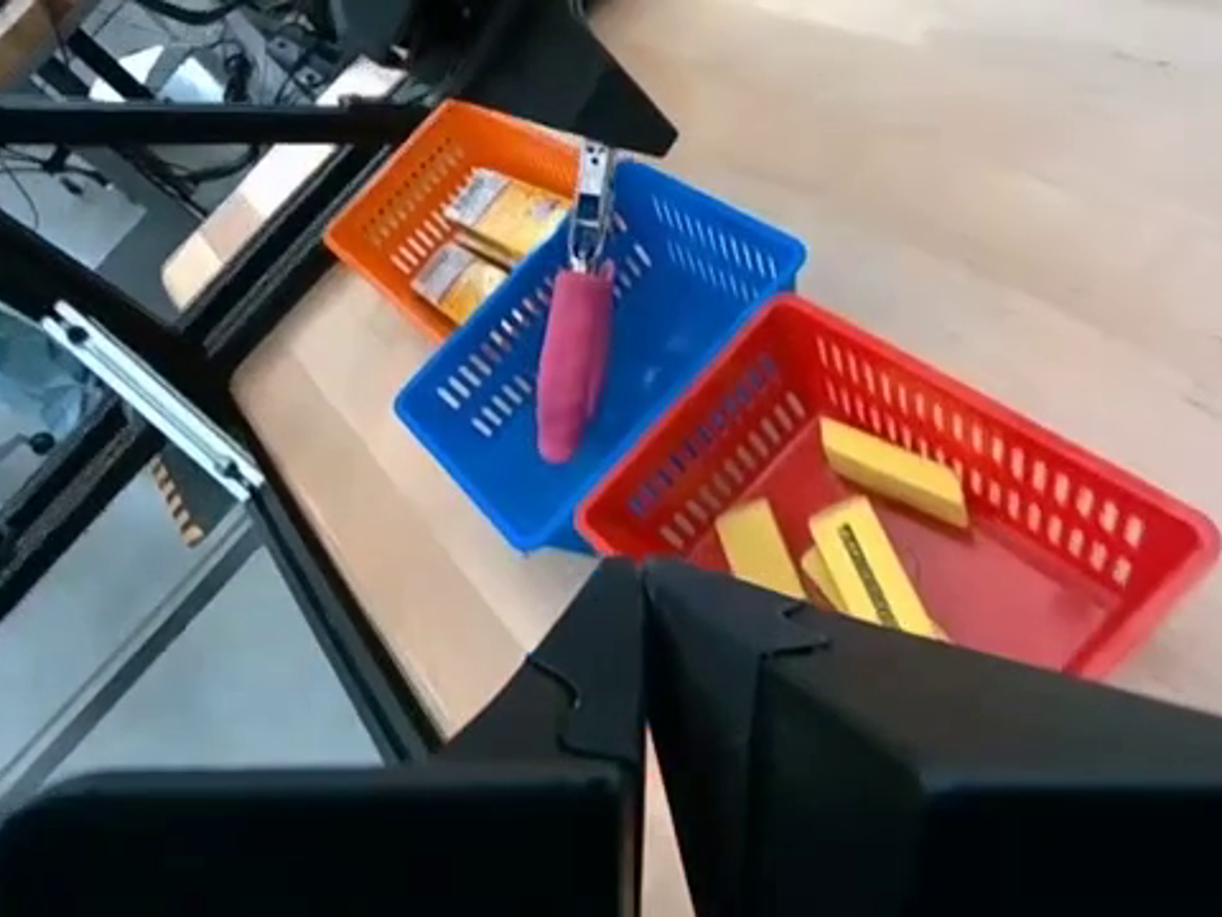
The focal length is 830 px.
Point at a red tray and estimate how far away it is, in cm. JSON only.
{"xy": [1050, 587], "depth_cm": 25.9}
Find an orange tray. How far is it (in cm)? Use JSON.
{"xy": [388, 227], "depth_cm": 46.9}
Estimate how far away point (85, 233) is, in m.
2.564
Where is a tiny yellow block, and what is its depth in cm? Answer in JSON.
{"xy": [752, 536], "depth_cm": 30.4}
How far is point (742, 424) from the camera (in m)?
0.309
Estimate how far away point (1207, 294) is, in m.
0.279
